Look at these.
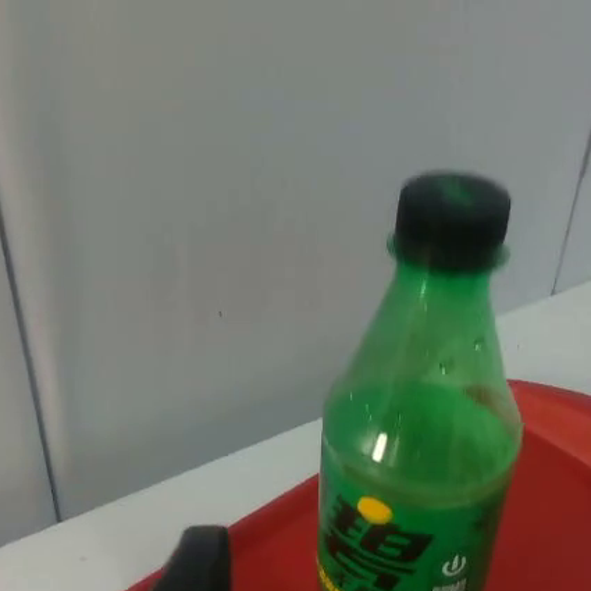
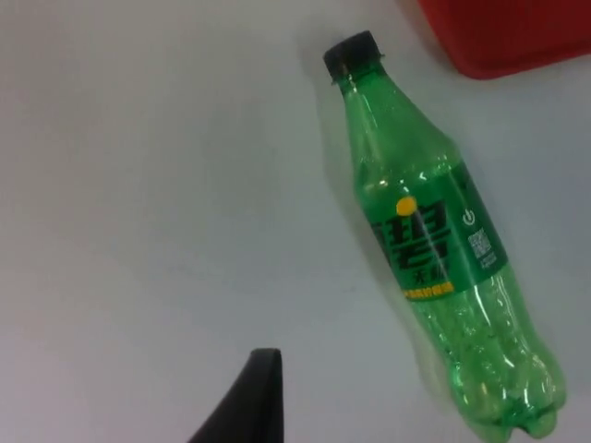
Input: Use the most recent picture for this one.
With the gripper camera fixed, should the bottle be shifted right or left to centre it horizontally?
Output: Left
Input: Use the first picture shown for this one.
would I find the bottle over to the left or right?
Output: Right
